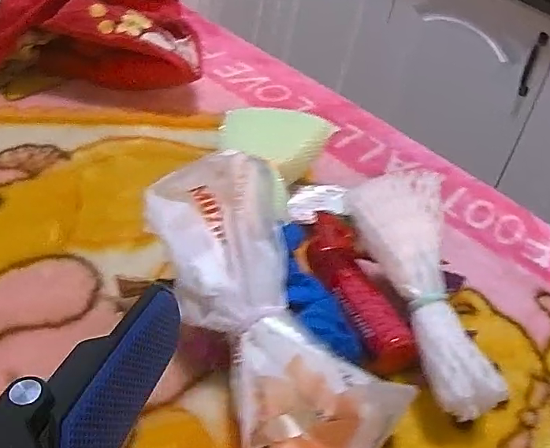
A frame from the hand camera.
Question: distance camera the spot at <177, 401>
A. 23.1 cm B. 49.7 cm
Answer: A. 23.1 cm

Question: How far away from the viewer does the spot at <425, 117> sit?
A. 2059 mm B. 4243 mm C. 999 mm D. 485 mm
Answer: C. 999 mm

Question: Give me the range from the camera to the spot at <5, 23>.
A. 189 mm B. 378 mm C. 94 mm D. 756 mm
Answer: B. 378 mm

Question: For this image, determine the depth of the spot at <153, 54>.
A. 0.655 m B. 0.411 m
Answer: B. 0.411 m

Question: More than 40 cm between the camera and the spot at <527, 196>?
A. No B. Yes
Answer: B. Yes

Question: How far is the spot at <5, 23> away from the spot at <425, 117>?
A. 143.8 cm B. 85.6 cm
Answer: B. 85.6 cm

